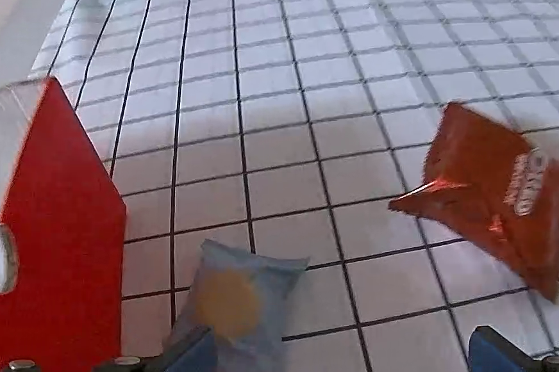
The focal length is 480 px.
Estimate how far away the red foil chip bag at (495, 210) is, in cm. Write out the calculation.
Real size ~ 6.3 cm
Opposite edges: (475, 246), (533, 146)
Apparent size = sqrt((533 - 475)**2 + (246 - 146)**2) = 116 px
Distance = focal length * real size / apparent size = 480 * 6.3 / 116 = 26.1 cm
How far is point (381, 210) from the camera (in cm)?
28.4
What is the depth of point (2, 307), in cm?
13.4
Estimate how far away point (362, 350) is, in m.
0.232
